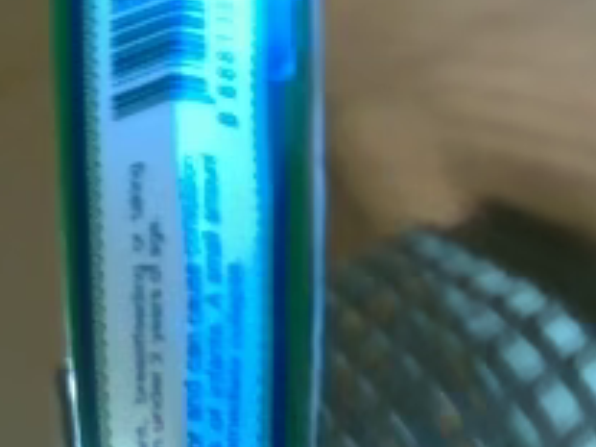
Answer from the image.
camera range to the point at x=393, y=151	68.0 centimetres
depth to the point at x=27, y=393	87.8 centimetres
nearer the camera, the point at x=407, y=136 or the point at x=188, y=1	the point at x=188, y=1
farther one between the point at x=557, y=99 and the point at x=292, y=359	the point at x=557, y=99
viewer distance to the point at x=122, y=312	6.7 centimetres
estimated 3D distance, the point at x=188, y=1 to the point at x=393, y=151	61.9 centimetres
